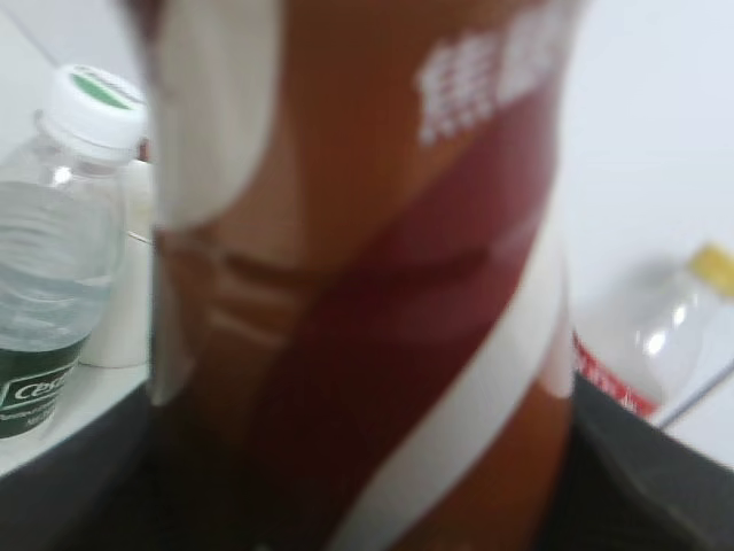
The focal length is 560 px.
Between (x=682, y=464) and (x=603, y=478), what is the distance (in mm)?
12

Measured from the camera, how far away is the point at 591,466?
7.2cm

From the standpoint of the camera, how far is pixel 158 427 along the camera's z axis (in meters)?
0.081

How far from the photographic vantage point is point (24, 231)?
18.6cm

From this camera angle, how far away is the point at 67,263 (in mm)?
190

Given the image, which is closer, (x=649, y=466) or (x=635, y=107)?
(x=649, y=466)

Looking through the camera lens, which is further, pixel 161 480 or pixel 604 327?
pixel 604 327

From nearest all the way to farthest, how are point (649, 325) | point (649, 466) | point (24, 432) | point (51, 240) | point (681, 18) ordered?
1. point (649, 466)
2. point (51, 240)
3. point (24, 432)
4. point (649, 325)
5. point (681, 18)

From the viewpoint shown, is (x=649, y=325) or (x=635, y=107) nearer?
(x=649, y=325)

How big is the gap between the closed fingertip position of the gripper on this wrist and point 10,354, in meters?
0.142

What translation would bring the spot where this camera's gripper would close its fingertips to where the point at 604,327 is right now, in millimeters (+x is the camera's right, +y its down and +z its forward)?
(126, 13, 179)

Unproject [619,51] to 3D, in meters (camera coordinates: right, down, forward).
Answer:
(0.161, -0.131, 0.364)

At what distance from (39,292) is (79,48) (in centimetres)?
39.8

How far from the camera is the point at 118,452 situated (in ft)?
0.246

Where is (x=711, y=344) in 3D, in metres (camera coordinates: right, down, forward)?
(0.192, 0.051, 0.318)

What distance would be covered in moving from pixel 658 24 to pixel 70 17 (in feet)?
1.557

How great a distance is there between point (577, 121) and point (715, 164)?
3.40 inches

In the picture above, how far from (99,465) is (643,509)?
65mm

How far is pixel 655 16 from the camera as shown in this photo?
1.171 ft

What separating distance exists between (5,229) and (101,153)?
0.039 m

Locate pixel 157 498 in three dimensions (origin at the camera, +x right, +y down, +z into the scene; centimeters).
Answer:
(-2.7, 3.2, 7.3)

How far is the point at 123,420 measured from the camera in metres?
0.083

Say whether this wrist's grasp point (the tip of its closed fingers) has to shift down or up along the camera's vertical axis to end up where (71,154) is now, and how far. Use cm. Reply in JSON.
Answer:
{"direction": "up", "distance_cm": 6.0}

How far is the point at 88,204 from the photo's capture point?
19.9cm

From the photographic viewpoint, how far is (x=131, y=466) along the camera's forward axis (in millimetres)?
71

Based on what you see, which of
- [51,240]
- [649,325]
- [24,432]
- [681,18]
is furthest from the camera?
[681,18]

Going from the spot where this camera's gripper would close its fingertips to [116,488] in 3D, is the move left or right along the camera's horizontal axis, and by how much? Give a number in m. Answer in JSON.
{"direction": "left", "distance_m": 0.028}
